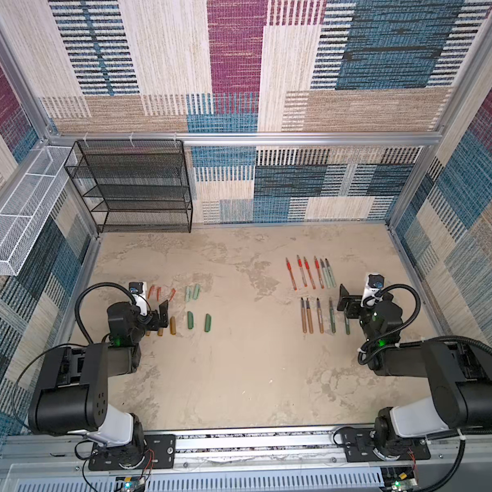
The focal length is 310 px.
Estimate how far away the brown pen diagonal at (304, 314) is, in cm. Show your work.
Endpoints: (302, 297), (305, 332)
True size ≈ 11.4 cm
Size in pixels = √((305 − 302)² + (332 − 297)²) = 35 px
Depth = focal length × true size / size in pixels = 310 × 11.4 / 35 = 101.0 cm
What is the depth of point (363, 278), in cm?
107.3
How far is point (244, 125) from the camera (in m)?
0.950
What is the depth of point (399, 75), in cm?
83.8
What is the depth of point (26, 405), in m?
0.856
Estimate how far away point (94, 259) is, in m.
1.155
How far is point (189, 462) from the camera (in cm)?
73.9
